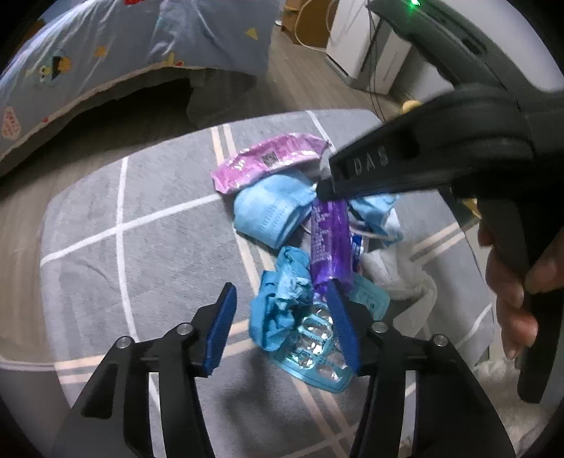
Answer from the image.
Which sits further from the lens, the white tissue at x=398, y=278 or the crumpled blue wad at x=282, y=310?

white tissue

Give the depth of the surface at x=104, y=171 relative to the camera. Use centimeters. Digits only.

19.1

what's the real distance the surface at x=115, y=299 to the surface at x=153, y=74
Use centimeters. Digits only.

57.9

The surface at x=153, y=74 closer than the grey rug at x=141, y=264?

No.

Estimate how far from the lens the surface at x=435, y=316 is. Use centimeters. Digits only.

17.3

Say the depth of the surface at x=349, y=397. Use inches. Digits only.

5.4

